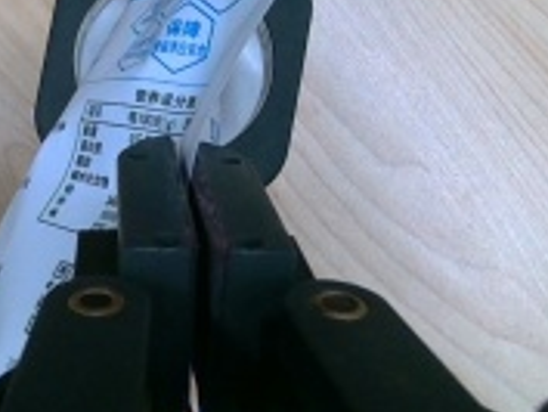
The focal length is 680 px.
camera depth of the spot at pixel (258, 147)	194 mm.
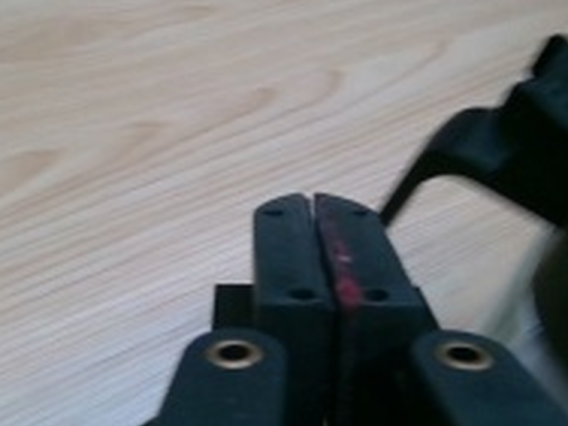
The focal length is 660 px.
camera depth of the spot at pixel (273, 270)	89 mm.
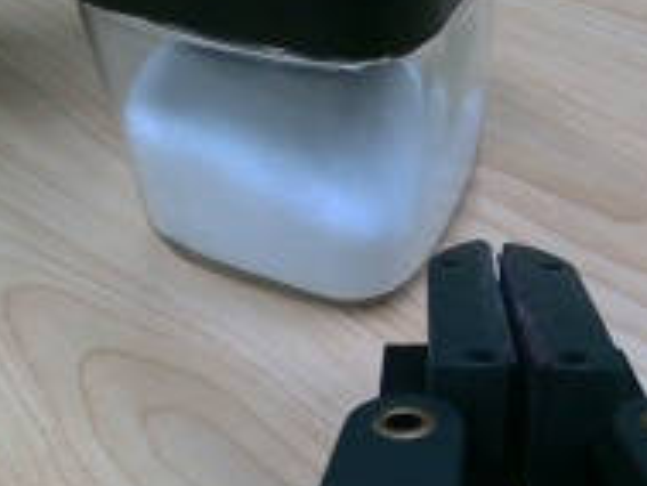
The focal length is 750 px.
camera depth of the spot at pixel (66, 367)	167 mm.
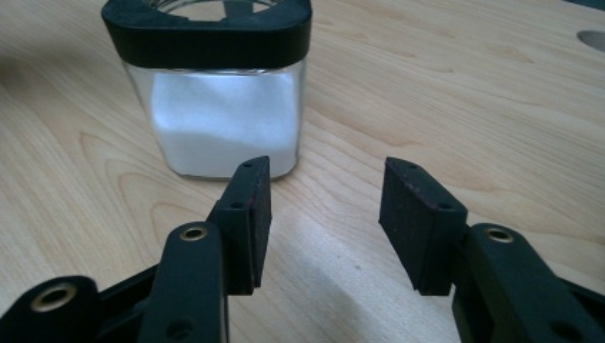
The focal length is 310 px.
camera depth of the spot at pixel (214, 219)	74 mm.
